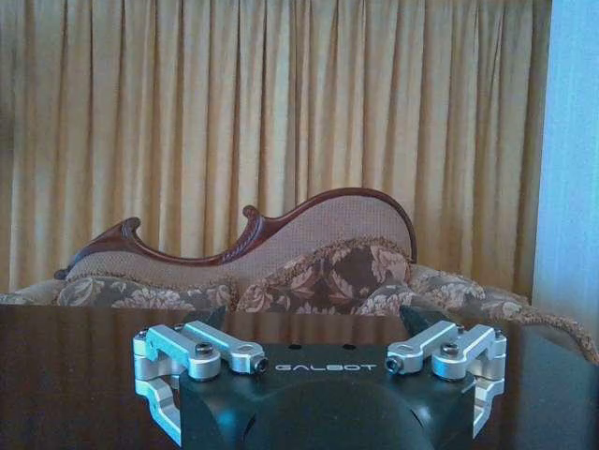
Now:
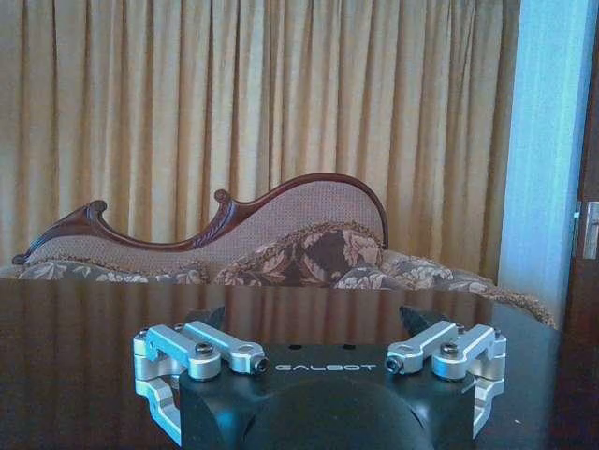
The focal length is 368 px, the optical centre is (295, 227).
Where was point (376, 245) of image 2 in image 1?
[405, 260]
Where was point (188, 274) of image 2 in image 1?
[218, 289]
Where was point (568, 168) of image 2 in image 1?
out of view
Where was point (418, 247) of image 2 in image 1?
[448, 262]
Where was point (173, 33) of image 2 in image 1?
[202, 53]
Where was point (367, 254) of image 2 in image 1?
[395, 270]
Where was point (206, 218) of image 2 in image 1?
[234, 234]
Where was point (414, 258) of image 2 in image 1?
[443, 273]
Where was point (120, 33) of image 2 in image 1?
[152, 55]
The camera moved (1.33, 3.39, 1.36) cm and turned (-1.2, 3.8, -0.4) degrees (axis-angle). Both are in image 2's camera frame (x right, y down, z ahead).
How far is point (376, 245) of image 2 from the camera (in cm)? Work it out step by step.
Match in image 1: (405, 260)
Lens distortion: small
With the camera's turn undone = (405, 260) rotated by (1.2, -3.8, 0.4) degrees = (379, 252)
Disparity in y = 252 - 245 = 7 px, too small to triangulate
Depth ≈ 153.1 cm
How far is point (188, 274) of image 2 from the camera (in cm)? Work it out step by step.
Match in image 1: (218, 289)
Lens distortion: small
With the camera's turn undone = (218, 289) rotated by (1.2, -3.8, 0.4) degrees = (192, 281)
Disparity in y = 281 - 274 = 7 px, too small to triangulate
Depth ≈ 152.8 cm
